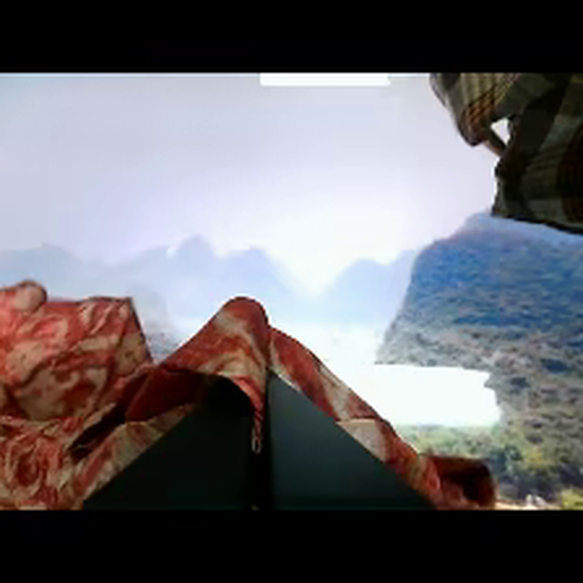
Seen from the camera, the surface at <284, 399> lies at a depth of 138 mm.
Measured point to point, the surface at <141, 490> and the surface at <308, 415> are 43 mm apart.
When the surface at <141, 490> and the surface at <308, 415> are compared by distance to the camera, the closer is the surface at <141, 490>.
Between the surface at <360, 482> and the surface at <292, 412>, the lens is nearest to the surface at <360, 482>.
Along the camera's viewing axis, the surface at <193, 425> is 124 mm out.
